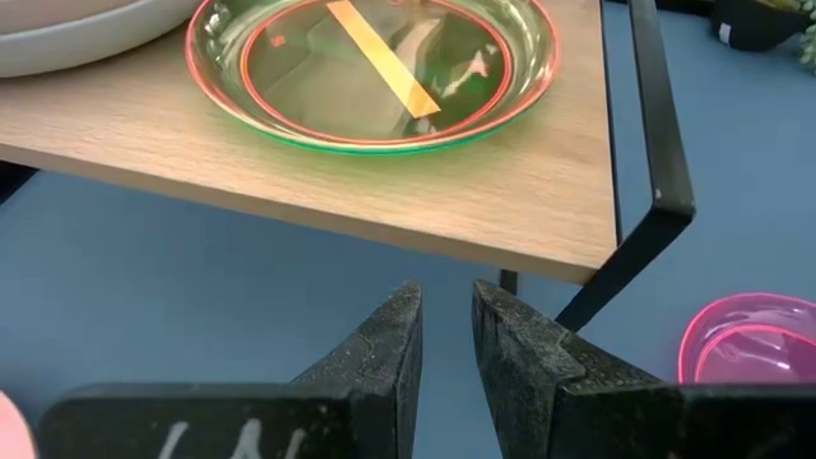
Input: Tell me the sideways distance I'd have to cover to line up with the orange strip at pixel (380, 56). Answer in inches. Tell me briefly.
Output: Around 1.0 in to the left.
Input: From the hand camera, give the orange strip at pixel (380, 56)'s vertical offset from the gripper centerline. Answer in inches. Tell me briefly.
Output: Looks like 2.6 in up.
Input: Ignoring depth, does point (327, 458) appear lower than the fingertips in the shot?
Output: Yes.
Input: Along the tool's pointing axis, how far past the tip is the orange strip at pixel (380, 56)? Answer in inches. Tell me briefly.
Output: Roughly 4.1 in.
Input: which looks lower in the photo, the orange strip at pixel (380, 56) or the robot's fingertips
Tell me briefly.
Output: In the photo, the robot's fingertips appear lower than the orange strip at pixel (380, 56).
